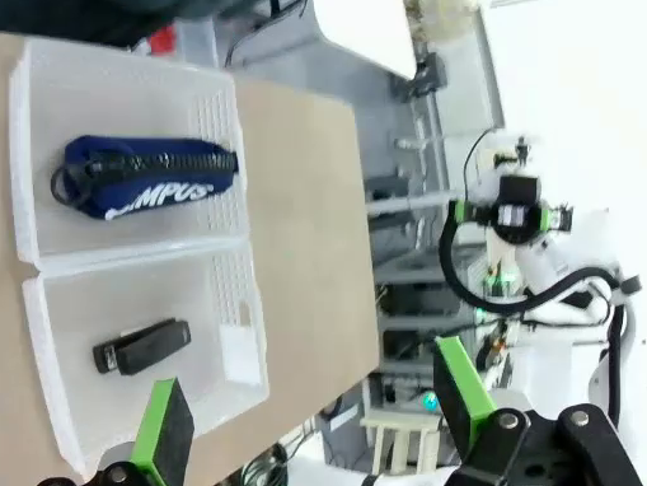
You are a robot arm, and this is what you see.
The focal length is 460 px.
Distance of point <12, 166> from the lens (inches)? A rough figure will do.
Maybe 15in.
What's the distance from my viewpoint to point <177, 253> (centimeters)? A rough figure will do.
Around 48cm.
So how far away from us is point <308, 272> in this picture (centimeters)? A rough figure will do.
82cm from the camera.
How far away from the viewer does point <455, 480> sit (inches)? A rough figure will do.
Its depth is about 3in.
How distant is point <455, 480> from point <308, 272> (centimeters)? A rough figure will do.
Close to 74cm.
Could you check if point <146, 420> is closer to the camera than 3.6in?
No
